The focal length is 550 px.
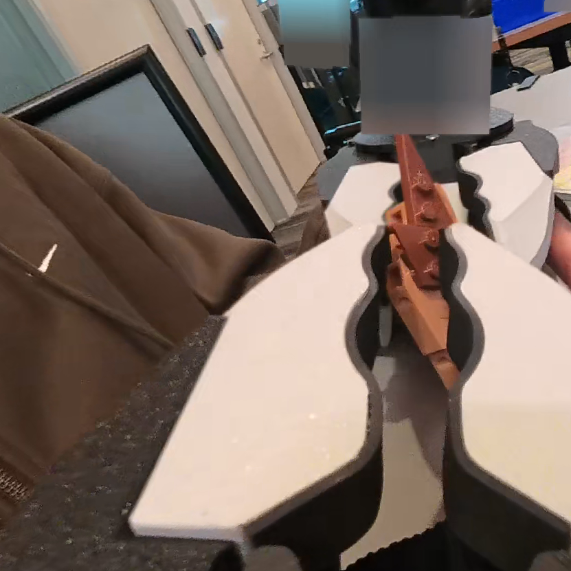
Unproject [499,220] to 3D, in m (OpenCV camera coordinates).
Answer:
(0.063, -0.019, 0.151)

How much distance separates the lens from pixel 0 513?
0.265 meters

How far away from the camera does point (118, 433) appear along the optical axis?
8.2 centimetres

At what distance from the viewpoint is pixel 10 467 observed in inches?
10.91

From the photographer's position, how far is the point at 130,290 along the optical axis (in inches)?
15.37

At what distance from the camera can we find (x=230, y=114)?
332.2cm

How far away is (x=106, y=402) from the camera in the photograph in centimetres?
31.0

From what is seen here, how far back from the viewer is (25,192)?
1.275ft

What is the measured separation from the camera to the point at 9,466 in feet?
0.910

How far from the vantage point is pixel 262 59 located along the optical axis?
4.115m

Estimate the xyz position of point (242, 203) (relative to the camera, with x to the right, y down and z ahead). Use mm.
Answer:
(-50, -121, 830)

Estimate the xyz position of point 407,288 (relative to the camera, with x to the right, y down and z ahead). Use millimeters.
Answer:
(30, 1, 130)
